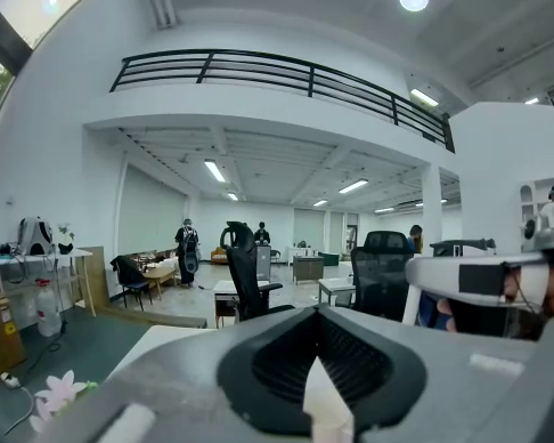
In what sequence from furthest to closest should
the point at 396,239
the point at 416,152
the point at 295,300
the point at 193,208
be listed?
the point at 193,208 → the point at 295,300 → the point at 416,152 → the point at 396,239

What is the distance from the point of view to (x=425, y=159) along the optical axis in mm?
1978

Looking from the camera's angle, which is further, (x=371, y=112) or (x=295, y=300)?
(x=295, y=300)

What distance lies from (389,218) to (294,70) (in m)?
4.658

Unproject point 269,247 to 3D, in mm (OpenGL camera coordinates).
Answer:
(-188, -631, -4248)

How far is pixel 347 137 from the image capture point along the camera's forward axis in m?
1.884

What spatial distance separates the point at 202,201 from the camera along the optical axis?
544.0 centimetres

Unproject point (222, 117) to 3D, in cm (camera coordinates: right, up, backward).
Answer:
(-64.3, 115.9, -177.2)

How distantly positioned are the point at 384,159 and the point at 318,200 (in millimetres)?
2475

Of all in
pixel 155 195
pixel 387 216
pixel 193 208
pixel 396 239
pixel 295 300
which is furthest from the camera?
pixel 193 208

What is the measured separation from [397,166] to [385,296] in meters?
2.870

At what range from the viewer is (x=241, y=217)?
5.534 metres

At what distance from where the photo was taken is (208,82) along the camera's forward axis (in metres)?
1.923

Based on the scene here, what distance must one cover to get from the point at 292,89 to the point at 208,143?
1653 millimetres

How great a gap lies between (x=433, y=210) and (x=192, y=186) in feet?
20.684

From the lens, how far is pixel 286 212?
566.0 cm

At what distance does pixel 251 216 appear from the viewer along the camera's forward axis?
18.232ft

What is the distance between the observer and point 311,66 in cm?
198.3

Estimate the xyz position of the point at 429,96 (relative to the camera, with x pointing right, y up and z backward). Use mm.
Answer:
(3741, 3296, -2740)

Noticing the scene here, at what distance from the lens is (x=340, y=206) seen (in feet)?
15.831

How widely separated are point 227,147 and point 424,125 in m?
3.591
